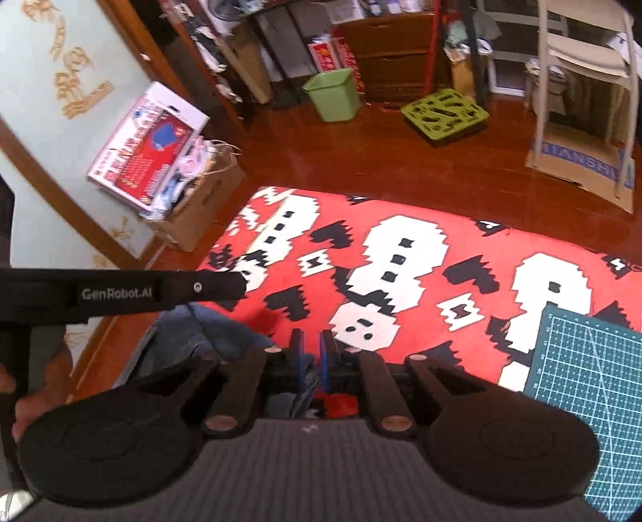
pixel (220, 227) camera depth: 1.267 m
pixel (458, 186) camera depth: 0.915 m
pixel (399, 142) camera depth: 1.171 m
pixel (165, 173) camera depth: 1.142 m
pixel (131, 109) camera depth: 1.013 m
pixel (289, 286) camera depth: 0.260 m
